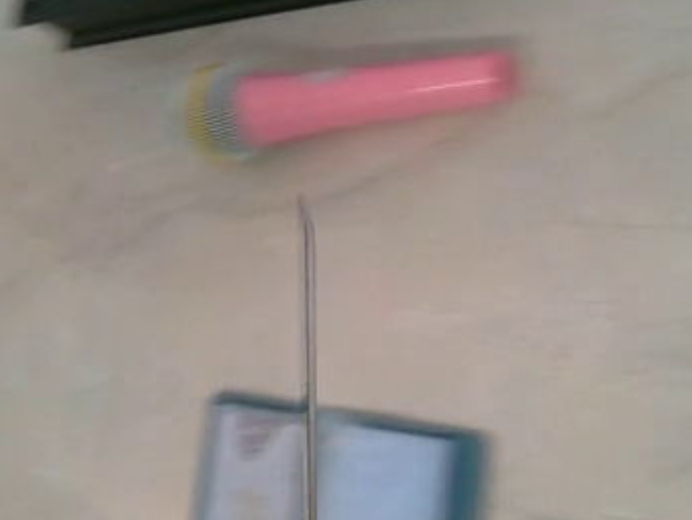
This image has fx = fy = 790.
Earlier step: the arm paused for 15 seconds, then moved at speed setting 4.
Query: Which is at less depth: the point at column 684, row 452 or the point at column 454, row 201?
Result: point at column 684, row 452
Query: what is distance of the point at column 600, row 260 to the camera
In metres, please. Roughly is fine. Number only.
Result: 0.32
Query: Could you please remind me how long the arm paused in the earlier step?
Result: 15 seconds
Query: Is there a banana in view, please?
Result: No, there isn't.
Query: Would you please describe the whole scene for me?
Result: The slightly blurry photo looks down on a pale, marbled surface with a pink microphone lying near the top and part of a dark object at the upper left edge. A thin metal rod with a bent tip reaches up from the bottom, passing over a flat, light-coloured rectangular item with teal edges.
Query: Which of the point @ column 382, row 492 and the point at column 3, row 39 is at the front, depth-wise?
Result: point @ column 382, row 492
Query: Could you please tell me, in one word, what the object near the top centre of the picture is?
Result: Microphone
